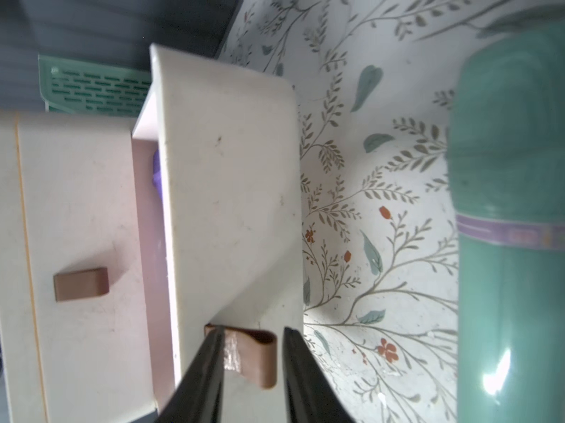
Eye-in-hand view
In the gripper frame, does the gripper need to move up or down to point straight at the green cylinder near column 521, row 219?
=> up
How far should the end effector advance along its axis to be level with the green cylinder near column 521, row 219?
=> 1.4 cm
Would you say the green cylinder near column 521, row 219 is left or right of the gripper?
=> right
